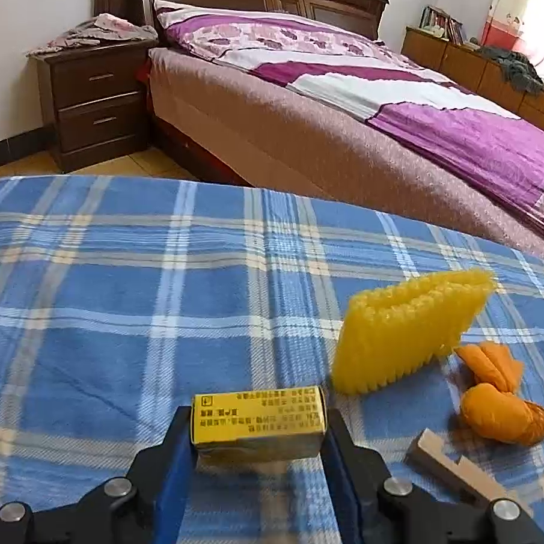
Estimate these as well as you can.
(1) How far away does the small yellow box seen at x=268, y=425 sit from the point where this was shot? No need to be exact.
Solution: Estimated at 11 cm.
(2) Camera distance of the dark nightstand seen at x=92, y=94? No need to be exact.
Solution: Estimated at 112 cm.
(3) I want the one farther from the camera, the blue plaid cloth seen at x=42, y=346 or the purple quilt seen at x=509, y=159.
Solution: The purple quilt.
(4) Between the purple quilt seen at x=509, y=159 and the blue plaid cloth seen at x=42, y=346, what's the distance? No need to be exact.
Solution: roughly 86 cm
